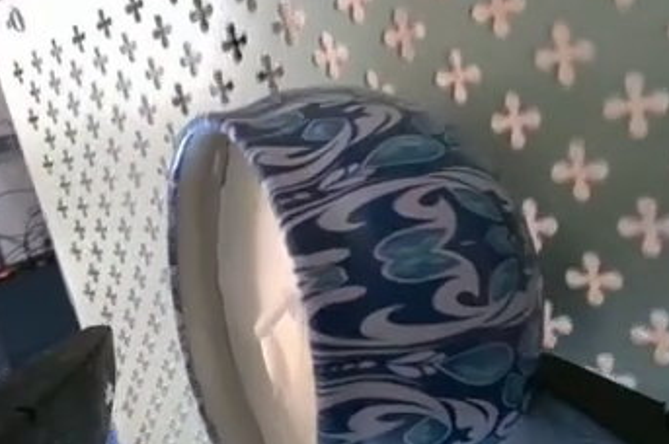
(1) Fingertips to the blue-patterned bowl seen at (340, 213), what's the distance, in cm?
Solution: 4.0
